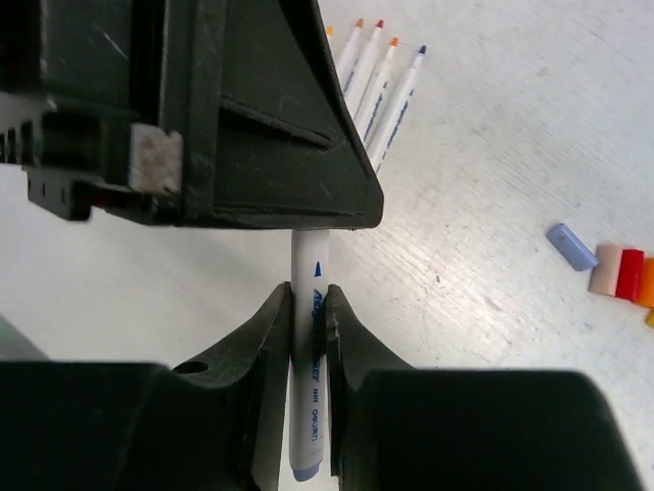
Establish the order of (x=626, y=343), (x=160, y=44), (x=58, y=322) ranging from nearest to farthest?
(x=160, y=44), (x=626, y=343), (x=58, y=322)

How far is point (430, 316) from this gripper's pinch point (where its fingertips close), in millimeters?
127

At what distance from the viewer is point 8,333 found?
0.875 feet

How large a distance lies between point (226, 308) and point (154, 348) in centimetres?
5.4

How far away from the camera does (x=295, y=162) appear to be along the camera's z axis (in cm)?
10.4

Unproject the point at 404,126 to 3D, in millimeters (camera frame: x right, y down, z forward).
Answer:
(50, -81, 259)

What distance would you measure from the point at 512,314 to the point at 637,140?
136 millimetres

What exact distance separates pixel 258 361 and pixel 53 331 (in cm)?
25.2

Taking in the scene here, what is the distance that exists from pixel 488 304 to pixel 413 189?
0.09 metres

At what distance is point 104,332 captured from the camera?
0.862ft

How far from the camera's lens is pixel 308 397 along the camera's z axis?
13.8 centimetres

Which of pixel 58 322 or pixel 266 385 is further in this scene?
pixel 58 322

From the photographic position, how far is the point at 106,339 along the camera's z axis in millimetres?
262

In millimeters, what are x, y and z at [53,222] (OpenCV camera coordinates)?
(-186, -20, 269)

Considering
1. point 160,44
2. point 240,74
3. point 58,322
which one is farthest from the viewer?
point 58,322

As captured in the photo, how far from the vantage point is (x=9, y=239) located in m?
0.27

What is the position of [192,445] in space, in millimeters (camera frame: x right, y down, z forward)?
(-16, 23, 47)

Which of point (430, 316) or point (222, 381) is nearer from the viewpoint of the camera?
point (222, 381)

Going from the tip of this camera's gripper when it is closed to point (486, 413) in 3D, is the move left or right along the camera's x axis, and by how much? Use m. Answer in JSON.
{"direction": "right", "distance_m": 0.019}

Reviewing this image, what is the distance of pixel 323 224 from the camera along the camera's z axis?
4.46 inches

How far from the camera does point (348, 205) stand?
0.403ft

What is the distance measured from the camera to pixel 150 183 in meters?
0.06

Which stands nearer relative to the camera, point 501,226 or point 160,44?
point 160,44

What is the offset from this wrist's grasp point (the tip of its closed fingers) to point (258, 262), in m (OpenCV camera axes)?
(-0.038, -0.010, 0.110)

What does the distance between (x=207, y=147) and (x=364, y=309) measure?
198mm

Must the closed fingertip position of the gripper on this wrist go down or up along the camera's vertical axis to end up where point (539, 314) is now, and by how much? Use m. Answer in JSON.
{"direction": "down", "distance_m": 0.023}
